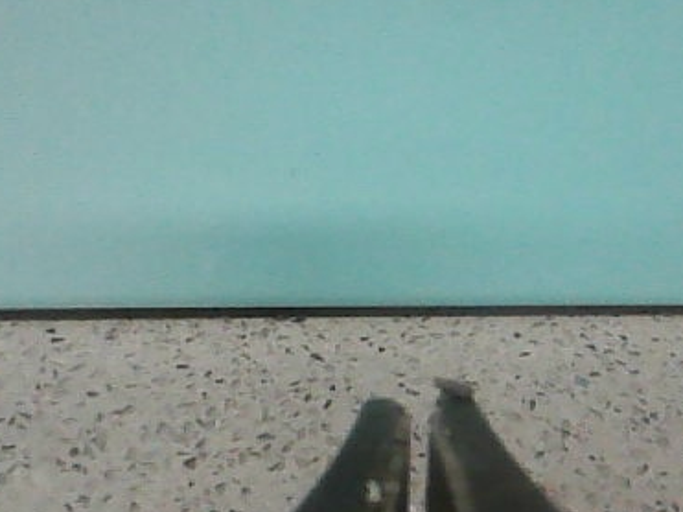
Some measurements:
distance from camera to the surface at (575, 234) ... 18.5 cm.
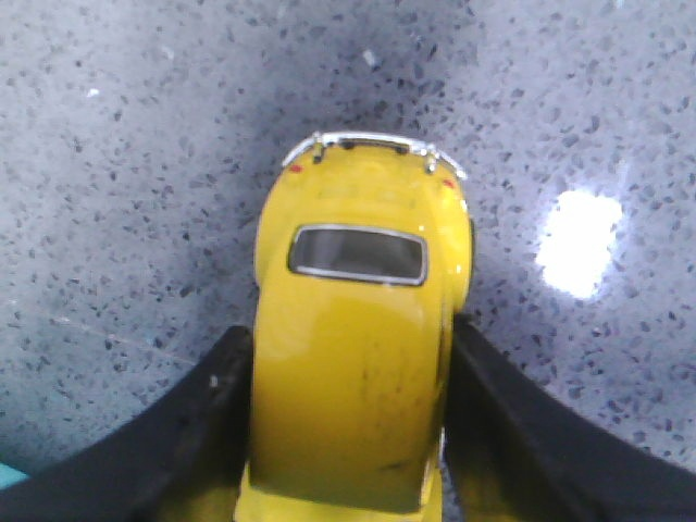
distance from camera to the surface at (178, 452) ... 6.2 cm.
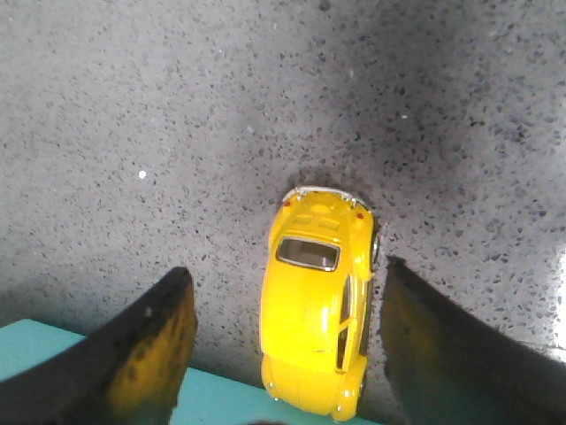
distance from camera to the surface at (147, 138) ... 22.5 cm.
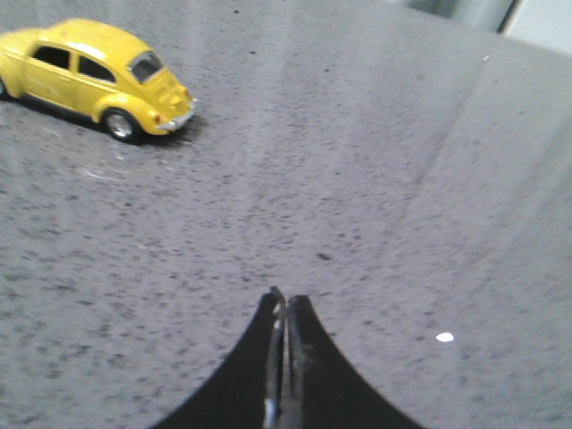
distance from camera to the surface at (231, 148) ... 23.5 cm.
